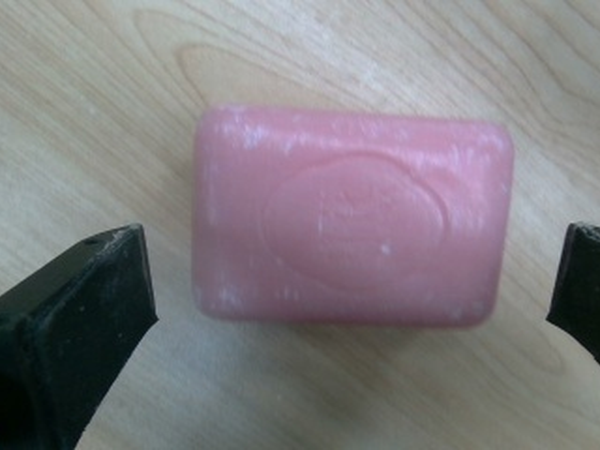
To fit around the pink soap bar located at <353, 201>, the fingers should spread 4.9 centimeters.
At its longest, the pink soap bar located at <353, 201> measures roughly 7.4 centimeters.
